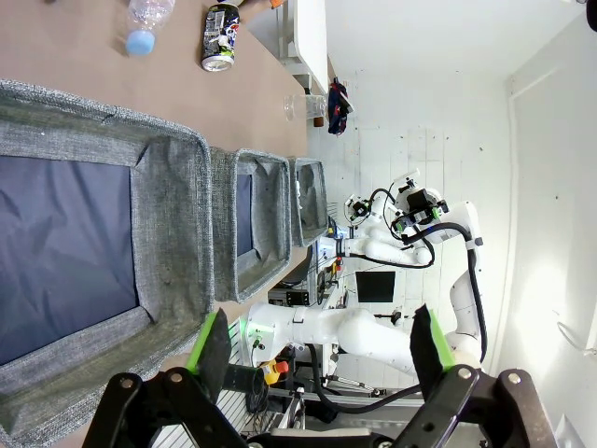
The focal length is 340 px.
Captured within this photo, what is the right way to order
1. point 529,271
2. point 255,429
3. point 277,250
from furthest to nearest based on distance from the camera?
point 529,271 → point 255,429 → point 277,250

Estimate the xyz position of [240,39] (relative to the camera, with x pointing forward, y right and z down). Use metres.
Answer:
(0.605, -0.126, -0.384)

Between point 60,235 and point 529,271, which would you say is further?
point 529,271

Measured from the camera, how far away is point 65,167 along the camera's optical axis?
251 millimetres

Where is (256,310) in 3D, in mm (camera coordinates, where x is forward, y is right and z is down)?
(1027, -144, 251)

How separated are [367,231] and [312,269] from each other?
0.581 meters

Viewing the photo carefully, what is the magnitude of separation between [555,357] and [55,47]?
3.252 meters

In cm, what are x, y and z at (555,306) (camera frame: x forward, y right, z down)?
(226.0, 215.5, 65.6)

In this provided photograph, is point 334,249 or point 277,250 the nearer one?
point 277,250

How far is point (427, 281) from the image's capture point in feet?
11.799

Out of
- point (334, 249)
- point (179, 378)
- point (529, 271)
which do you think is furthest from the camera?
point (529, 271)

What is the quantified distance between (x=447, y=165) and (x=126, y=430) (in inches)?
146.36

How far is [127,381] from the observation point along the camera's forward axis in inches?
3.41

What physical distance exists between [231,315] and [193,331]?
0.903 feet

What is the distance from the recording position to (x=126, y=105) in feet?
1.084

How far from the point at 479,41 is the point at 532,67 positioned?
0.708 m

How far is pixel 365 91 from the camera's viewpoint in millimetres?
3442

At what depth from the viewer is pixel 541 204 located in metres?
2.627

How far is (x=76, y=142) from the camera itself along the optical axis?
0.257m

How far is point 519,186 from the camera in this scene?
10.231 ft

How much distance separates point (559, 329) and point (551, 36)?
2.402 metres

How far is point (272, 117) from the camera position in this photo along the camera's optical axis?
2.666ft

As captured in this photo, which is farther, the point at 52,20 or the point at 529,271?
the point at 529,271
